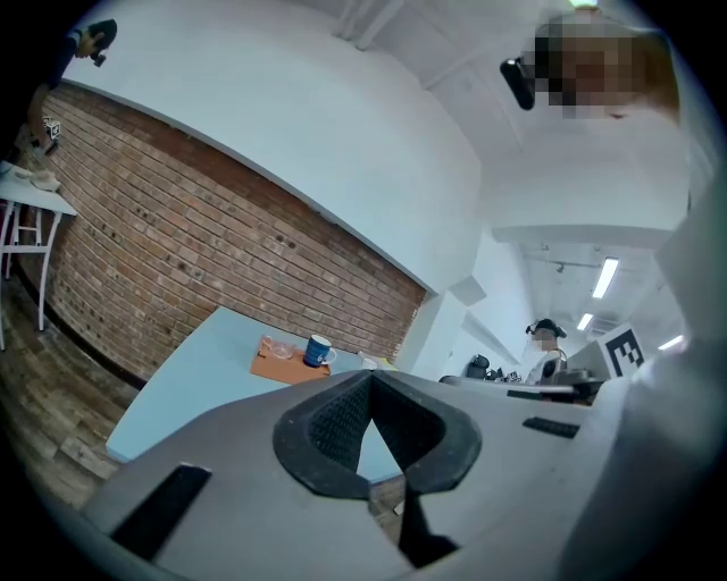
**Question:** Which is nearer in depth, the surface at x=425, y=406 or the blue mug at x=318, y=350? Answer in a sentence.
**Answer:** Depth-wise, of the surface at x=425, y=406 and the blue mug at x=318, y=350, the nearer is the surface at x=425, y=406.

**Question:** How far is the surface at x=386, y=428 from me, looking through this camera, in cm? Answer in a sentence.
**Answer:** The camera sees the surface at x=386, y=428 at a depth of 8.9 centimeters.

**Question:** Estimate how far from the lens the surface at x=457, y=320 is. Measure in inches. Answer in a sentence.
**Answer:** In this image, the depth of the surface at x=457, y=320 is roughly 53.9 inches.

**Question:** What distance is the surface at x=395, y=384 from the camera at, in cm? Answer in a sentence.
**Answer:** From the viewpoint of this photo, the surface at x=395, y=384 is 8.8 centimeters away.

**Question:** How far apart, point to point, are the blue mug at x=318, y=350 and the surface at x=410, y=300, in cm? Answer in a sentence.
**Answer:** Going straight from the blue mug at x=318, y=350 to the surface at x=410, y=300 covers 95.2 centimeters.

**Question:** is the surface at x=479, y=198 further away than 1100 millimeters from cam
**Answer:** Yes

